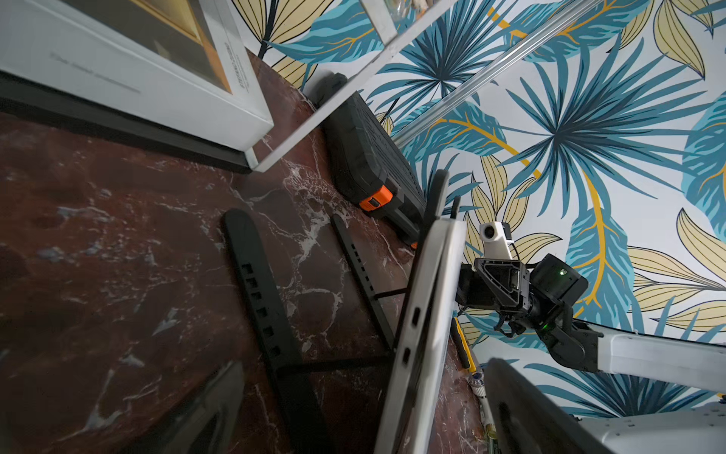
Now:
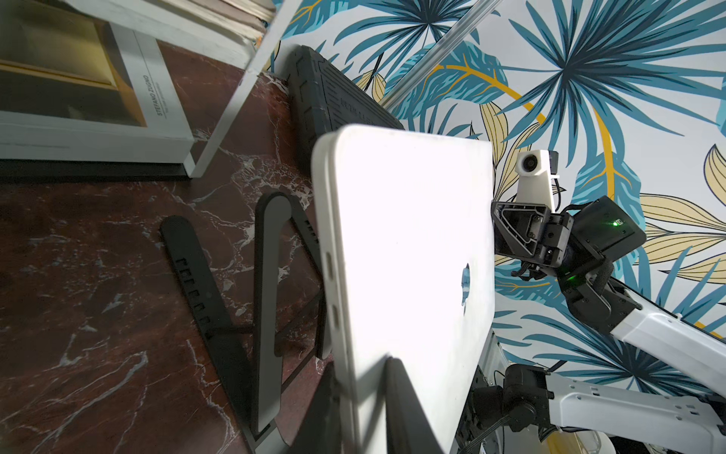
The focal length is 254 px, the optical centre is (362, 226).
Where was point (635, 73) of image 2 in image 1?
[613, 144]
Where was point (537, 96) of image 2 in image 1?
[533, 154]
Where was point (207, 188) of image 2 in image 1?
[260, 188]
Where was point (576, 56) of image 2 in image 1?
[564, 126]
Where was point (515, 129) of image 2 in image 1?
[513, 181]
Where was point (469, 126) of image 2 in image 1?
[470, 174]
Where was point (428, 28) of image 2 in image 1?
[439, 84]
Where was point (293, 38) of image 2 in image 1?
[329, 64]
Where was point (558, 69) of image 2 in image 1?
[550, 134]
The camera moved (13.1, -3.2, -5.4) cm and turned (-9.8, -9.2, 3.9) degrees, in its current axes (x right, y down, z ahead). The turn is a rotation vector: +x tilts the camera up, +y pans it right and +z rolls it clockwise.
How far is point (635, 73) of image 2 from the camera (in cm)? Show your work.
Same point in image 1: (613, 144)
Lens distortion: small, but non-square pixels can throw off triangulation
Depth by eye: about 55.0 cm
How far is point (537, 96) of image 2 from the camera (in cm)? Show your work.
Same point in image 1: (533, 154)
Lens distortion: small, but non-square pixels can throw off triangulation
Depth by eye: about 65.1 cm
